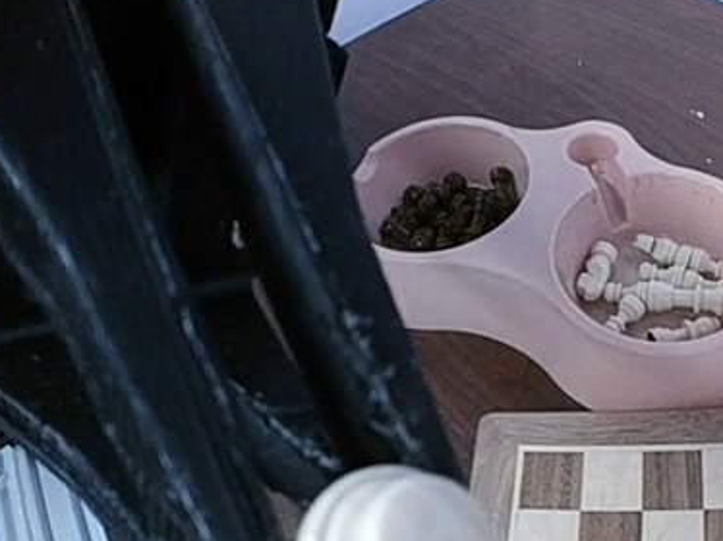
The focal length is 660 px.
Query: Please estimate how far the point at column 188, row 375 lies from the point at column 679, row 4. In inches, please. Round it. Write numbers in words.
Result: twenty-seven inches
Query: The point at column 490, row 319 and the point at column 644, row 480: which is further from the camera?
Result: the point at column 490, row 319
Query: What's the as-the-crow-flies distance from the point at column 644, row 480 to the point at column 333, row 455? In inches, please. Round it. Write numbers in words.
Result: ten inches
